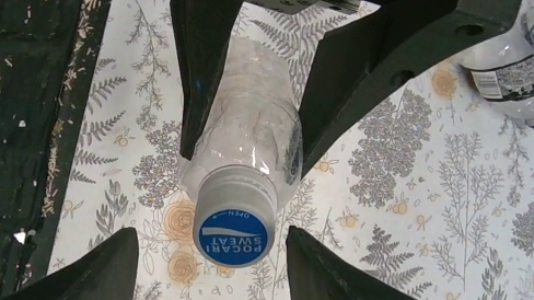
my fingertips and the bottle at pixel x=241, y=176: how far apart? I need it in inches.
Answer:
about 1.0 in
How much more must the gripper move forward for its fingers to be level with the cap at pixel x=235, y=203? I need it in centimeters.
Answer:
about 0.8 cm
